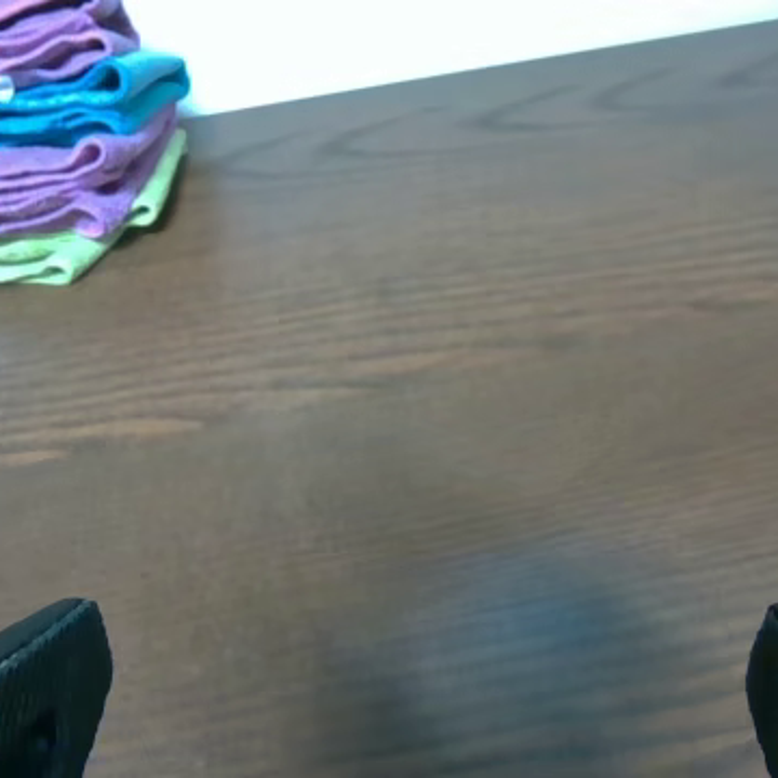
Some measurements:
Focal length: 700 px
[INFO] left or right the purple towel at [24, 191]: left
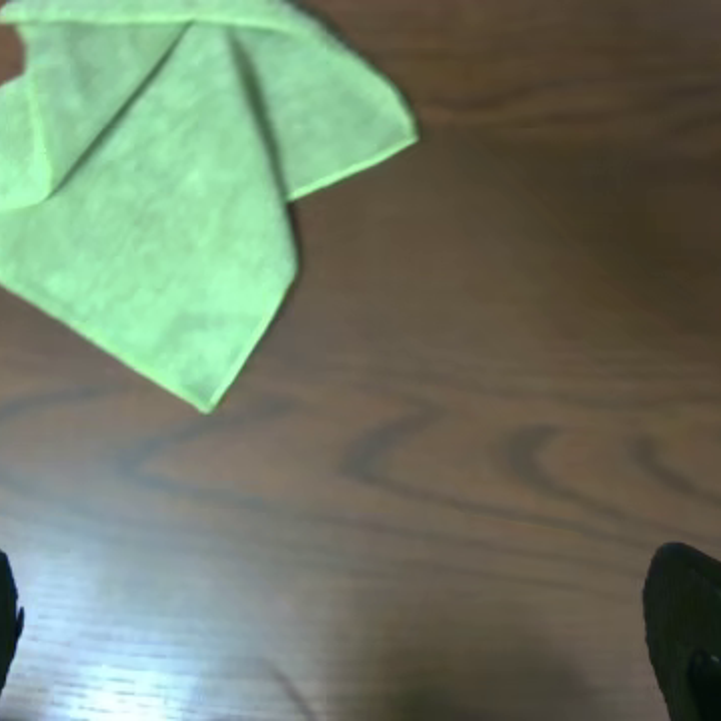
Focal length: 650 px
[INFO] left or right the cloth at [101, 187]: left
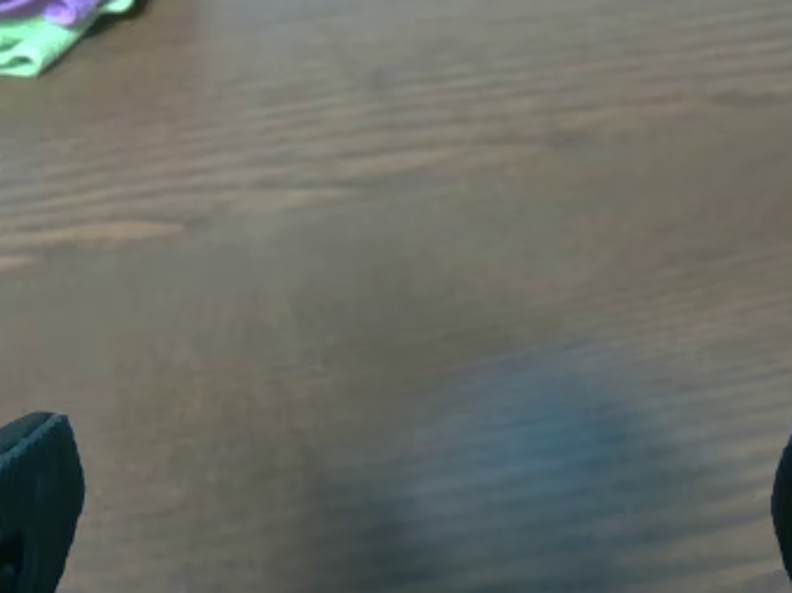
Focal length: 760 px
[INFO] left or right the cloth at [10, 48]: left
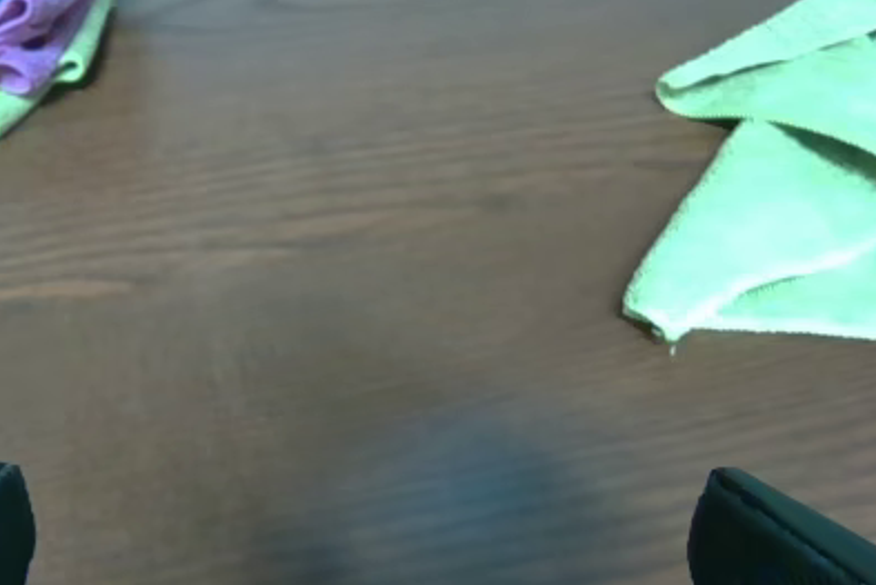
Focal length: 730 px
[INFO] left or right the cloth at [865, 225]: right
